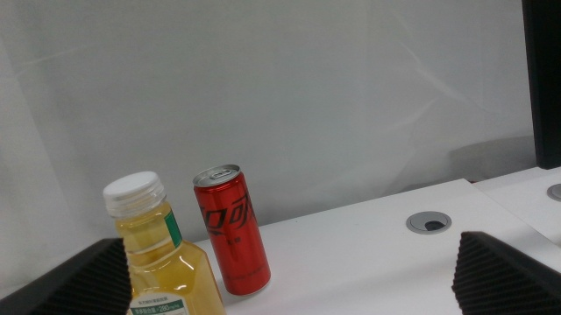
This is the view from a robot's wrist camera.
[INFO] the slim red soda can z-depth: 43.0 cm
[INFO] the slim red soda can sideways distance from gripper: Left 5.7 cm
